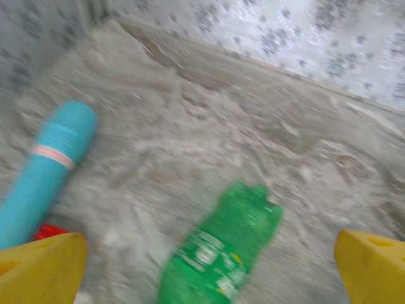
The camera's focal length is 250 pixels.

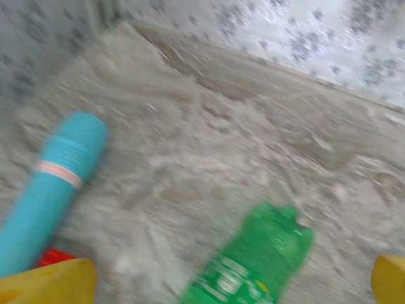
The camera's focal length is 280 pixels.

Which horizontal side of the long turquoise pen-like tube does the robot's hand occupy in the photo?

right

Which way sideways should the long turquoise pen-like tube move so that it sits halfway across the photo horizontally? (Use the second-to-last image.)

right

